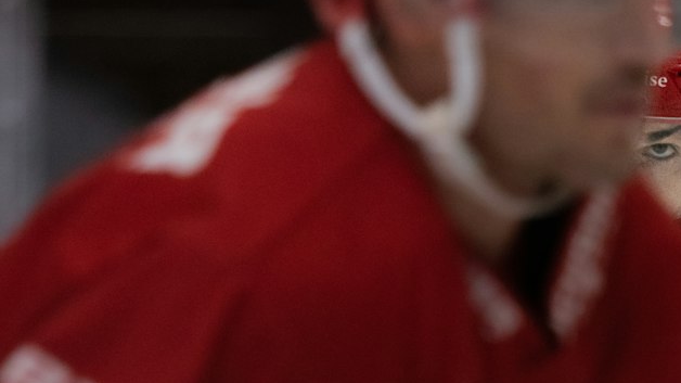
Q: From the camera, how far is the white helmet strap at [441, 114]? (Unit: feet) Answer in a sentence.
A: Along the camera's viewing axis, the white helmet strap at [441, 114] is 7 feet out.
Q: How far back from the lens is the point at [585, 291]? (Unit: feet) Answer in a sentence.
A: The point at [585, 291] lies at roughly 8 feet from the camera.
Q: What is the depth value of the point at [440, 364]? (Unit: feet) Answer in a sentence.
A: Seen from the camera, the point at [440, 364] lies at a depth of 7 feet.
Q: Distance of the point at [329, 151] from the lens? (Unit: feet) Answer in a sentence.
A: The camera depth at the point at [329, 151] is 7 feet.
